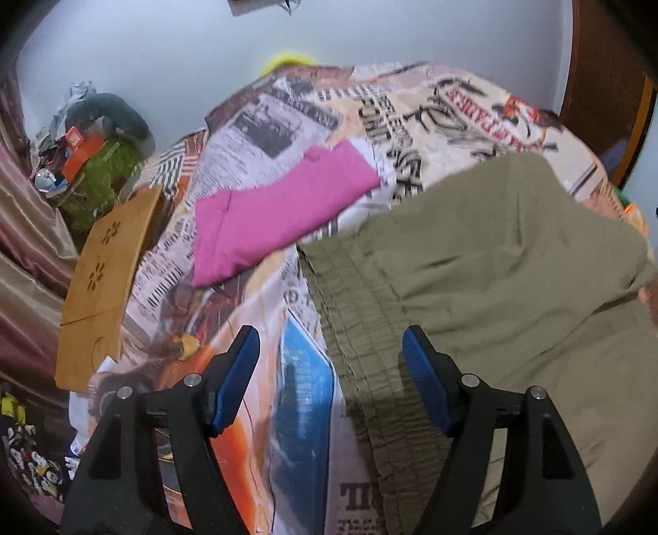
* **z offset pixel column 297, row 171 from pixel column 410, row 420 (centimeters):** 21.5
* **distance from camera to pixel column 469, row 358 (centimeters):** 12.6
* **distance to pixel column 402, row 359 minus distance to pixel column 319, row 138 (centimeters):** -26.3
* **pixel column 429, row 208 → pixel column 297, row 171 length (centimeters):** 18.9
